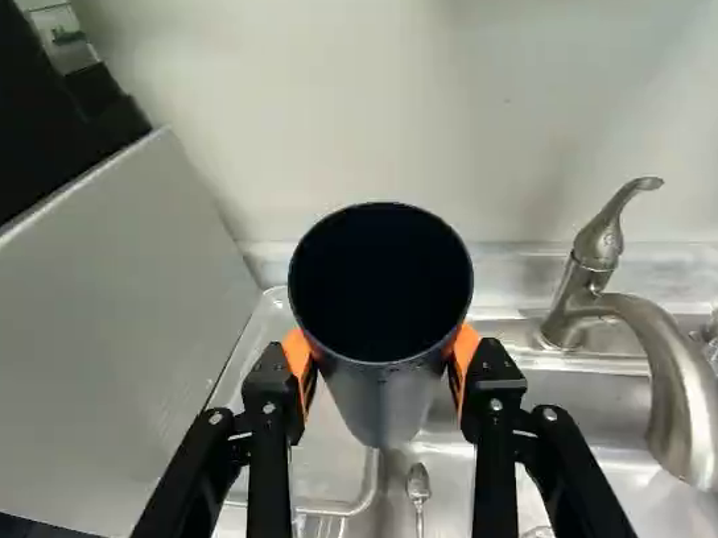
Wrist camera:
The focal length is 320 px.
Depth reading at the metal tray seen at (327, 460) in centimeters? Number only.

38.3

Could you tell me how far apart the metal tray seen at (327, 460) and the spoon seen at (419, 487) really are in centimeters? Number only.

22.2

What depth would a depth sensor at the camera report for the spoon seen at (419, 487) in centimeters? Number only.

50.7

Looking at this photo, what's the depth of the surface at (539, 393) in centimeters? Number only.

45.7

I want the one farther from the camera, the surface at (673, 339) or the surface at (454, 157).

surface at (454, 157)

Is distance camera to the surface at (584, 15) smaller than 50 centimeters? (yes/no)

yes

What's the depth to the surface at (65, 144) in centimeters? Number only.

28.5

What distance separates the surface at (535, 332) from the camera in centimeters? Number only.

45.9

